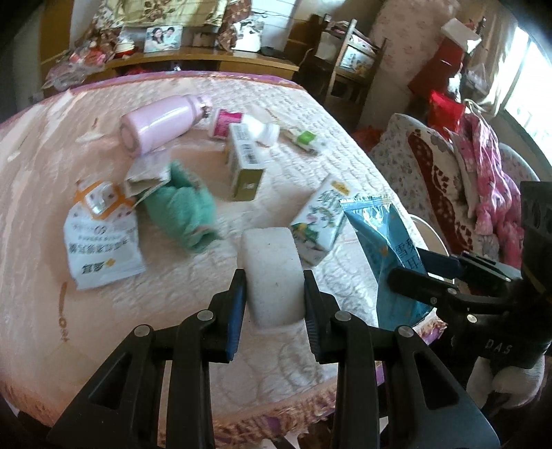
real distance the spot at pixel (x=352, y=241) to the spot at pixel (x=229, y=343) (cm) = 23.1
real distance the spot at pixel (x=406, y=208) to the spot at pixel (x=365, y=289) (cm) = 80.0
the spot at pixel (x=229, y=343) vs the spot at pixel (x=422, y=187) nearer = spot at pixel (x=229, y=343)
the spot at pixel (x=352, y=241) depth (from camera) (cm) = 26.4
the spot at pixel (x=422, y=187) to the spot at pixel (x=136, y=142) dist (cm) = 95.1
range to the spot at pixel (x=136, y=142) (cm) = 22.1
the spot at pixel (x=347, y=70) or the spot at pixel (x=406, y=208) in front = spot at pixel (x=406, y=208)
